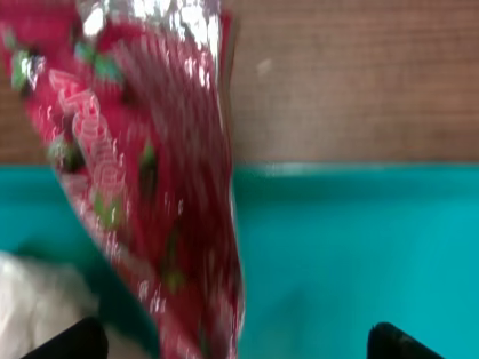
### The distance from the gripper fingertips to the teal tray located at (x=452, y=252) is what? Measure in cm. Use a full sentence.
The Euclidean distance from the gripper fingertips to the teal tray is 10.1 cm.

